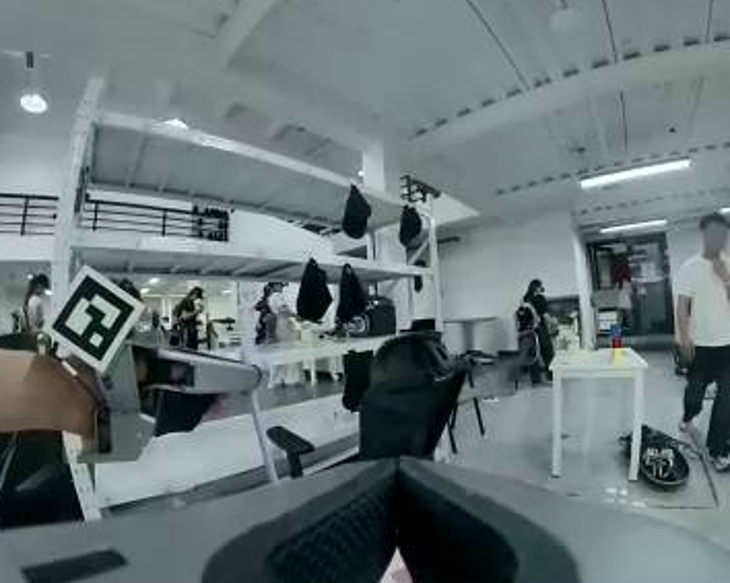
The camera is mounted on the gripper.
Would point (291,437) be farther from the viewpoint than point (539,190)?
no
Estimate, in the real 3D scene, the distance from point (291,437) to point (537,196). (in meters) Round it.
around 4.3m
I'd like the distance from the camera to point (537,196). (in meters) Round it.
around 3.9m
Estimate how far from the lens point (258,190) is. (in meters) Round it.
around 1.6m
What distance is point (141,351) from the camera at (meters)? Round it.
around 0.2m
